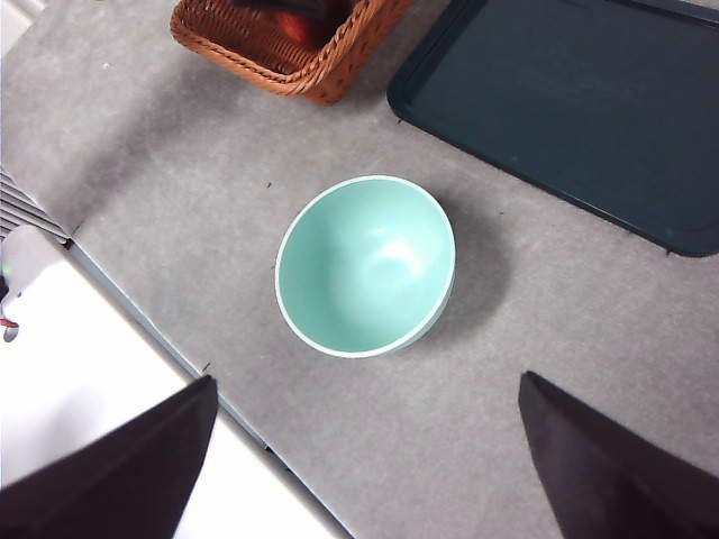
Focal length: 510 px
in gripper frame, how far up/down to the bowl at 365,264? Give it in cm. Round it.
down: 6
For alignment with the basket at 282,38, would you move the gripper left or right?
left
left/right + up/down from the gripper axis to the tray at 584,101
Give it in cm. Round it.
right: 15 and up: 5
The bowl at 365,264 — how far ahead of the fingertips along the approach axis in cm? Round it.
24
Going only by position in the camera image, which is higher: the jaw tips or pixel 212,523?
the jaw tips
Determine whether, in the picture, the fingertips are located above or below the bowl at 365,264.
below
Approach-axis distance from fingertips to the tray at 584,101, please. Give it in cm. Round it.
27
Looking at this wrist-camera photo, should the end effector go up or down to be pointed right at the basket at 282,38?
up
